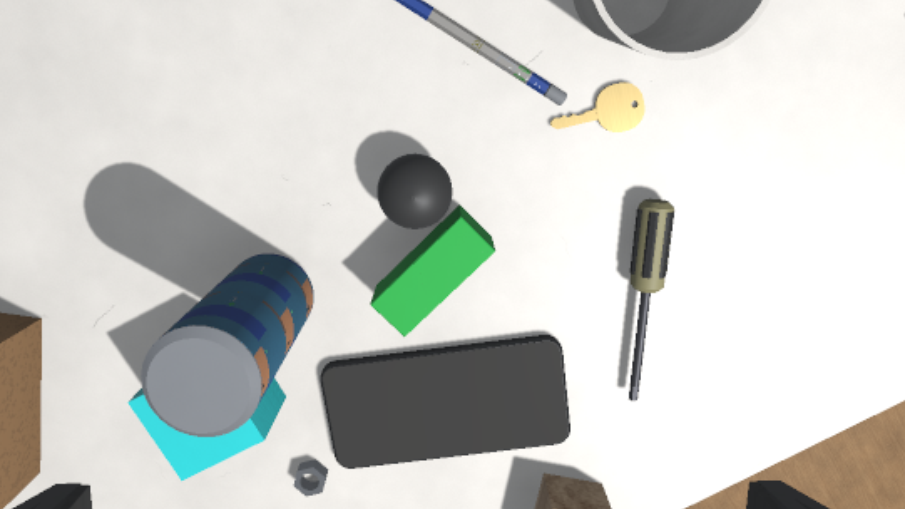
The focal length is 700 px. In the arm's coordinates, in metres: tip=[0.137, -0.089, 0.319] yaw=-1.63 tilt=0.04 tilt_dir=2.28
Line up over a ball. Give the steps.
Ball: at (414, 191)
Spot straight below the gripper: (440, 200)
Offset right in the image: about -0.014 m
Offset up in the image: about 0.006 m
Image right, in the arm's axes = (cos(yaw), sin(yaw)) = (cos(-1.63), sin(-1.63)) = (-0.059, -0.998)
Image up, in the arm's axes = (-sin(yaw), cos(yaw)) = (0.998, -0.059)
Move = offset right * image right + offset up * image up = -0.014 * (-0.059, -0.998) + 0.006 * (0.998, -0.059) = (0.007, 0.014) m
Target = tip + move = (0.137, -0.089) + (0.007, 0.014) = (0.144, -0.075) m
Distance to move = sqrt(0.007^2 + 0.014^2) = 0.016 m
Lined up to begin with (within 0.02 m)? 0.016 < 0.02, so yes
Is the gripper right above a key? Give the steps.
Key: at (609, 109)
Spot straight below the gripper: (440, 200)
Offset right in the image: about 0.097 m
Offset up in the image: about 0.049 m
Image right, in the arm's axes = (cos(yaw), sin(yaw)) = (cos(-1.63), sin(-1.63)) = (-0.059, -0.998)
Image up, in the arm's axes = (-sin(yaw), cos(yaw)) = (0.998, -0.059)
Move = offset right * image right + offset up * image up = 0.097 * (-0.059, -0.998) + 0.049 * (0.998, -0.059) = (0.043, -0.100) m
Target = tip + move = (0.137, -0.089) + (0.043, -0.100) = (0.180, -0.189) m
Distance to move = sqrt(0.043^2 + (-0.100)^2) = 0.109 m
Lined up (within 0.02 m)? 0.109 >= 0.02, so no
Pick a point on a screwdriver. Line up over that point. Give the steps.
Screwdriver: at (648, 270)
Spot straight below the gripper: (440, 200)
Offset right in the image: about 0.122 m
Offset up in the image: about -0.043 m
Image right, in the arm's axes = (cos(yaw), sin(yaw)) = (cos(-1.63), sin(-1.63)) = (-0.059, -0.998)
Image up, in the arm's axes = (-sin(yaw), cos(yaw)) = (0.998, -0.059)
Move = offset right * image right + offset up * image up = 0.122 * (-0.059, -0.998) + (-0.043) * (0.998, -0.059) = (-0.050, -0.119) m
Target = tip + move = (0.137, -0.089) + (-0.050, -0.119) = (0.087, -0.208) m
Distance to move = sqrt((-0.050)^2 + (-0.119)^2) = 0.129 m
Lined up to begin with (within 0.02 m)? 0.129 >= 0.02, so no
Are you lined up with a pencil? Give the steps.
Pencil: at (475, 44)
Spot straight below the gripper: (440, 200)
Offset right in the image: about 0.019 m
Offset up in the image: about 0.084 m
Image right, in the arm's axes = (cos(yaw), sin(yaw)) = (cos(-1.63), sin(-1.63)) = (-0.059, -0.998)
Image up, in the arm's axes = (-sin(yaw), cos(yaw)) = (0.998, -0.059)
Move = offset right * image right + offset up * image up = 0.019 * (-0.059, -0.998) + 0.084 * (0.998, -0.059) = (0.083, -0.024) m
Target = tip + move = (0.137, -0.089) + (0.083, -0.024) = (0.220, -0.113) m
Distance to move = sqrt(0.083^2 + (-0.024)^2) = 0.086 m
Lined up (within 0.02 m)? 0.086 >= 0.02, so no
